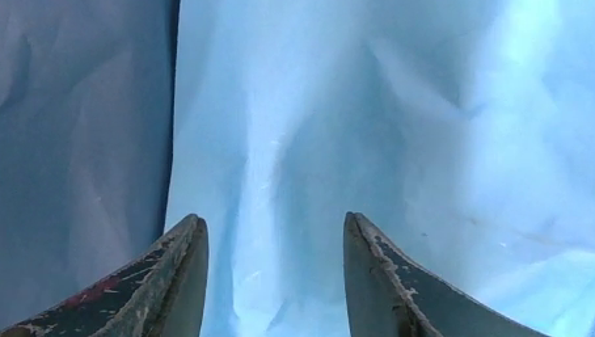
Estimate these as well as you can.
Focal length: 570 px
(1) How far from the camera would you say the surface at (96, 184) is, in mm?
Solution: 177 millimetres or so.
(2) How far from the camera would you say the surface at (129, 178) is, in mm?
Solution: 177 millimetres or so.
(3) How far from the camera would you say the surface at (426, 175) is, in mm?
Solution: 148 millimetres or so.
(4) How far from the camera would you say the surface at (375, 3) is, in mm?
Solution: 145 millimetres or so.
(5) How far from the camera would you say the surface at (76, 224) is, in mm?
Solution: 180 millimetres or so.
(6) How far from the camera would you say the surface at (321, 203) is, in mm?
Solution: 163 millimetres or so.
